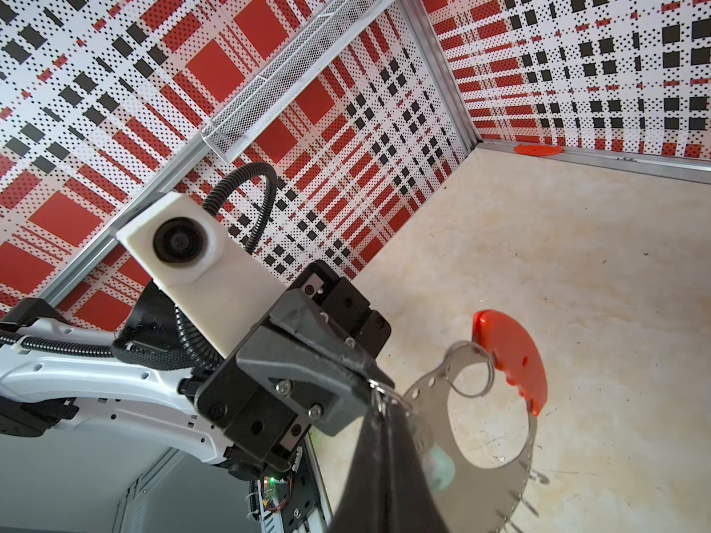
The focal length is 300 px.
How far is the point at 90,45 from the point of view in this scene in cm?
50.6

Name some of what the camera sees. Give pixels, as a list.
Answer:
- red segment (513, 355)
- grey hoop (483, 443)

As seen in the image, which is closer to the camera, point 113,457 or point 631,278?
point 631,278

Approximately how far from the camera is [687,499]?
25.0 cm

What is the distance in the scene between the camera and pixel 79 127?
540 millimetres

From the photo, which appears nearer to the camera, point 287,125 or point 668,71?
point 668,71

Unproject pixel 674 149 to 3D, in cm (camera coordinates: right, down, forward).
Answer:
(52.8, -18.2, 44.1)

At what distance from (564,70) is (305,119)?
1.656ft

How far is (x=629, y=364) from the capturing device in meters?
0.327

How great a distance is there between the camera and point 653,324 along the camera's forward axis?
1.087 ft

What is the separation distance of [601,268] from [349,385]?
1.534 feet

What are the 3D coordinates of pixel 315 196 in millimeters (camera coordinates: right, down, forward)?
(-90, -158, 726)

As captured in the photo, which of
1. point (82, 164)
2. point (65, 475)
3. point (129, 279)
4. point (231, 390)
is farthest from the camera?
point (65, 475)

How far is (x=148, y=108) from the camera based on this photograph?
0.560 m

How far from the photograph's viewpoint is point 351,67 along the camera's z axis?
648mm

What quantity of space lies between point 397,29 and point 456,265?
512 millimetres

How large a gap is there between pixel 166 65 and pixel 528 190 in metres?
0.701

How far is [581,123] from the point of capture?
0.537 metres
